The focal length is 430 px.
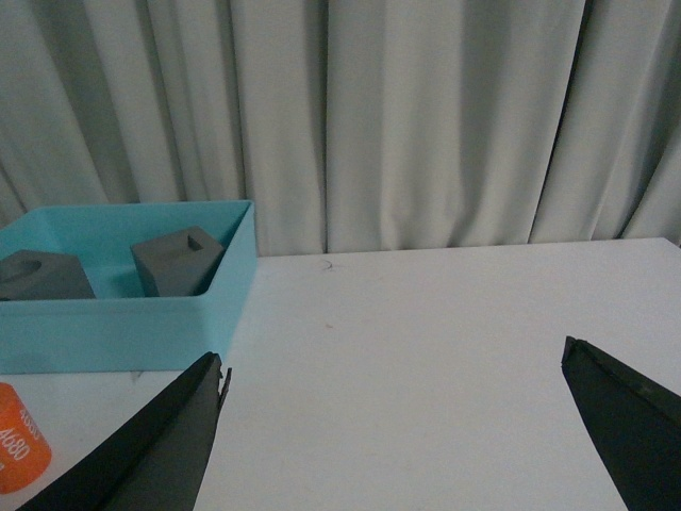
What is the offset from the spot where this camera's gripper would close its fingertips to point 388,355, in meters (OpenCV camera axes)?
(0.045, 0.083, 0.371)

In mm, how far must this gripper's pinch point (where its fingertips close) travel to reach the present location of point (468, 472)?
309

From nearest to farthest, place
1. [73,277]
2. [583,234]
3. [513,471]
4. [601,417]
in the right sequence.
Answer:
[601,417] → [513,471] → [73,277] → [583,234]

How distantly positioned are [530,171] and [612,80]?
140 mm

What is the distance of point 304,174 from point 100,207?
290 millimetres

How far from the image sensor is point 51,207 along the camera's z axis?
584mm

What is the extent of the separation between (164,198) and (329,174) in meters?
0.236

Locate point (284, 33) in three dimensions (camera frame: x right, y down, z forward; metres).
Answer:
(-0.065, -0.261, 0.484)

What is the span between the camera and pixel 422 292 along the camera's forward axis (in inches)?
22.45

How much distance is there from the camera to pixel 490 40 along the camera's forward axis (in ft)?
1.655

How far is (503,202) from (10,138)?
2.208 feet

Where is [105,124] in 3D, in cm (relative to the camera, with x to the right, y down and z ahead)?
(-30.8, -17.9, 55.0)

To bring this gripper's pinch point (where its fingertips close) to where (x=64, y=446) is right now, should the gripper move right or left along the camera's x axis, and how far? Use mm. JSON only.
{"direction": "left", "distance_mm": 259}

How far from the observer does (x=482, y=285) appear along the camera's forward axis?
57.8 centimetres

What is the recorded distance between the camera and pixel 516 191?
0.609 m

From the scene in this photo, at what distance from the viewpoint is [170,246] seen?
0.529 metres

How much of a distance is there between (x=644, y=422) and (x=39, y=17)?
0.646 metres

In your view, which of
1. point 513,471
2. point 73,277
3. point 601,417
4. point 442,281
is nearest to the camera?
point 601,417

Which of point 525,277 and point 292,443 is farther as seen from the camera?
point 525,277

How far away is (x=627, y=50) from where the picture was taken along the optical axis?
49.9 centimetres

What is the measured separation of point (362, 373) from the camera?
44.9 cm

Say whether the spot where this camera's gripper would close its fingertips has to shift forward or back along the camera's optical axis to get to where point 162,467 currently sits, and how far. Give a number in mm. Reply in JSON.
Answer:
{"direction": "back", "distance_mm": 27}

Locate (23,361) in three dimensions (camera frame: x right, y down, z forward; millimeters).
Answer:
(-339, 108, 448)

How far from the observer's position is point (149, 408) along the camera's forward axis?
7.8 centimetres

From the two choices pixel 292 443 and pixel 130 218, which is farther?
pixel 130 218

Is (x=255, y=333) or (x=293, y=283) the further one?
(x=293, y=283)

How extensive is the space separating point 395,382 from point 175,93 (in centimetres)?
42.6
